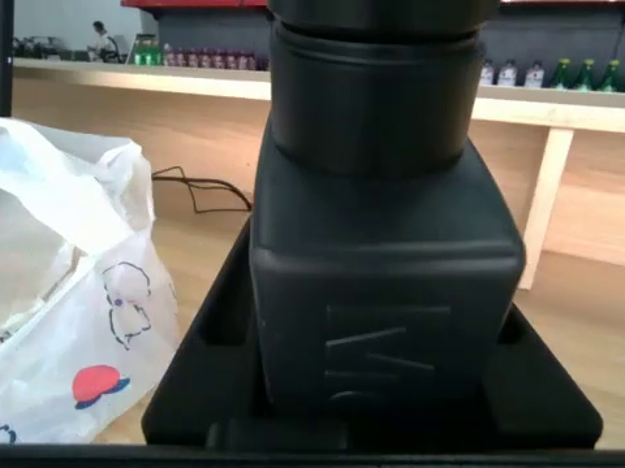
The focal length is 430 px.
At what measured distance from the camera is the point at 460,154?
6.9 cm

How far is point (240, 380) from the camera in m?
0.074

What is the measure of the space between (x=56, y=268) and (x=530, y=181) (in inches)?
19.55

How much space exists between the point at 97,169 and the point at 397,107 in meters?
0.362

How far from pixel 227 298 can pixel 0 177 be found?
393mm

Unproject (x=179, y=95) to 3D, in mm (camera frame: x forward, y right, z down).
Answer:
(666, -210, -218)

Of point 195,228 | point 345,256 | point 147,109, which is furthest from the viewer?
point 147,109

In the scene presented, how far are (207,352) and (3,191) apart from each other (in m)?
0.437

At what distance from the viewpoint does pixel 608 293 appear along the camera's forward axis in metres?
0.419

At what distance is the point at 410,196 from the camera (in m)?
0.061

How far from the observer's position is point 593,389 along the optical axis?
310mm

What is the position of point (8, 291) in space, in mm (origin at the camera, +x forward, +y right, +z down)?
(388, -279, 53)

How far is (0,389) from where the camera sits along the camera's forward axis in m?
0.244

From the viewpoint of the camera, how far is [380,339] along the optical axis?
0.063m

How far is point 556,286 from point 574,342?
0.286ft

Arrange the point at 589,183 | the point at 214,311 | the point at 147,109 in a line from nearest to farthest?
the point at 214,311, the point at 589,183, the point at 147,109

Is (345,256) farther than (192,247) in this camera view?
No

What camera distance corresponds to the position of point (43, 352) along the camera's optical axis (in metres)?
0.255

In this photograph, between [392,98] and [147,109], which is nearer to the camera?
[392,98]

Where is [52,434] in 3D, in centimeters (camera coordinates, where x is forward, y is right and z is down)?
(24.4, -15.0, 11.6)

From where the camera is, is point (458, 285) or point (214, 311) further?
point (214, 311)

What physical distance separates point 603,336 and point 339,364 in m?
0.392

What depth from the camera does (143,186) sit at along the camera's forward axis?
368 millimetres
